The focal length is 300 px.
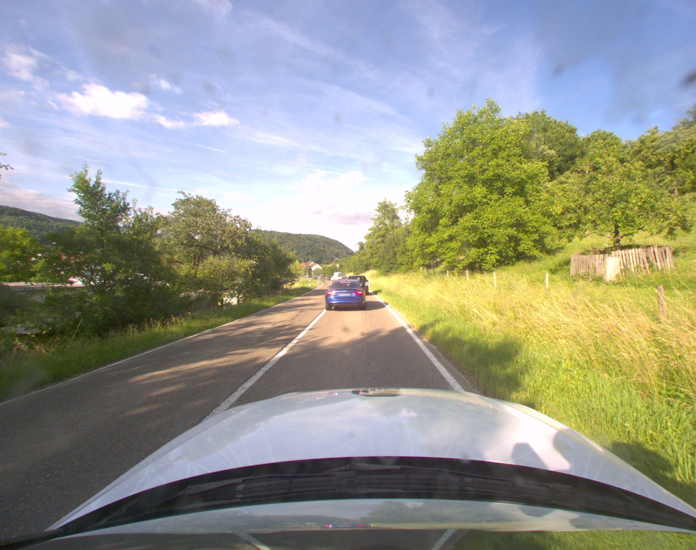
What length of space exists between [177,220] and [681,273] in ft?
73.4

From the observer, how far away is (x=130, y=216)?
1031 centimetres

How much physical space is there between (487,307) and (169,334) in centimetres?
847

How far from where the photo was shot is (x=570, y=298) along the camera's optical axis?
7155 millimetres

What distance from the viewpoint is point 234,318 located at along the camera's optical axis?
11665mm

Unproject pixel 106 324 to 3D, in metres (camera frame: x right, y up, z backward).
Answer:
(-6.69, -1.38, -9.00)

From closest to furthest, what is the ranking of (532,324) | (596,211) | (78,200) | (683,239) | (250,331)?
(532,324) < (250,331) < (78,200) < (596,211) < (683,239)

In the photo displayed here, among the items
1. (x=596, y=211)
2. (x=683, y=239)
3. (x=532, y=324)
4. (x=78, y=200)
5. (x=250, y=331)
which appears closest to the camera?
(x=532, y=324)

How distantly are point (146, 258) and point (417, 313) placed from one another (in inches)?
370

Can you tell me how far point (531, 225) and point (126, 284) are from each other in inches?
790

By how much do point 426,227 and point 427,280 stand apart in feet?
17.5

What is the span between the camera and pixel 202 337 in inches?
321

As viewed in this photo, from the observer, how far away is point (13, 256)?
34886 millimetres

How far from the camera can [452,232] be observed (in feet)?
56.9

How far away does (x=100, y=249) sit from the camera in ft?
32.5

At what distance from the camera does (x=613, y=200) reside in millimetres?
10849

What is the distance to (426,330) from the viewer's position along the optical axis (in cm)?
759

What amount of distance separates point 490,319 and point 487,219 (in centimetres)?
1212

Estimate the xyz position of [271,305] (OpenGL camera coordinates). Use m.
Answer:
(-3.99, -1.63, -16.51)

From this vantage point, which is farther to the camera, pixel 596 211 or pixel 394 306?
pixel 394 306

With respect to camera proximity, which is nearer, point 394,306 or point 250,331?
point 250,331

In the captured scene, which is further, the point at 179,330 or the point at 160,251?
the point at 160,251

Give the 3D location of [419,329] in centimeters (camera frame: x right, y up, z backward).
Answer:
(202, -149, -821)
